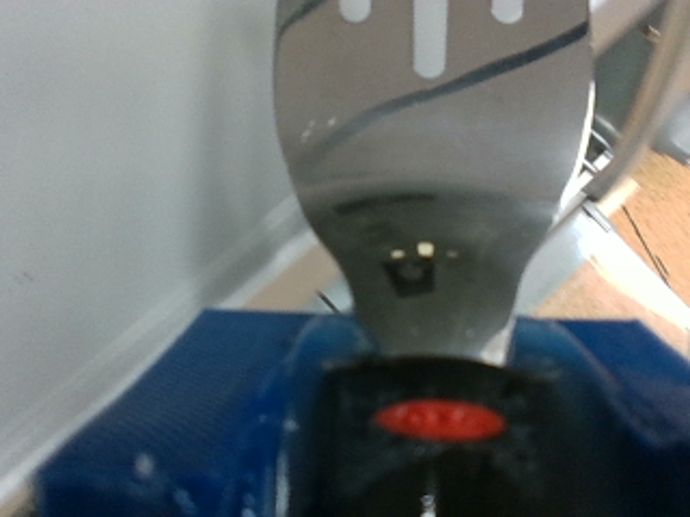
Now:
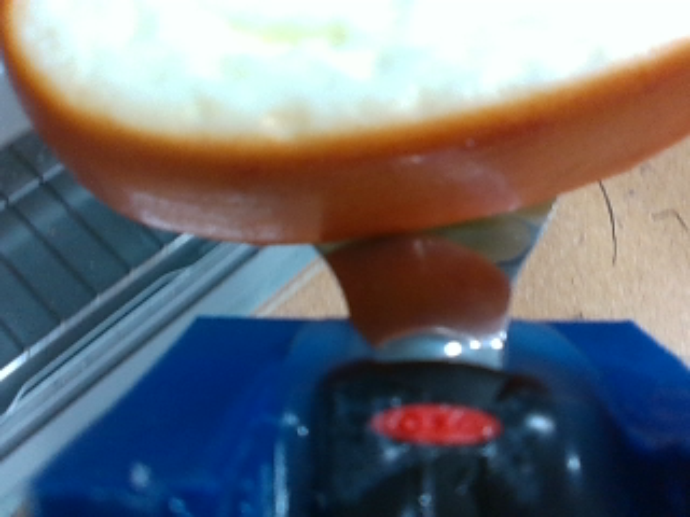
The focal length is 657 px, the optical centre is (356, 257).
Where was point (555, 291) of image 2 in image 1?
out of view
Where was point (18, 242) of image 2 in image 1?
hidden
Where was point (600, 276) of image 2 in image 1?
out of view
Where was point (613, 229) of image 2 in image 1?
out of view
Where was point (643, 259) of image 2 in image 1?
out of view
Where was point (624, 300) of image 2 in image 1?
out of view
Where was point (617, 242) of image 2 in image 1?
out of view
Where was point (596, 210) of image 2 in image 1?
out of view
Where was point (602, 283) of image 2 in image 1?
out of view
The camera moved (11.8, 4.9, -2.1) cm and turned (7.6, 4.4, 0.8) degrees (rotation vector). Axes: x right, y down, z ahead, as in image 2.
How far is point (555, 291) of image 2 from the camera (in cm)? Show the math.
Match in image 1: out of view, so can't triangulate
Estimated depth ≈ 45.5 cm
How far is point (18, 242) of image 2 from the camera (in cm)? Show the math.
Match in image 1: hidden, so can't triangulate
Estimated depth ≈ 29.6 cm
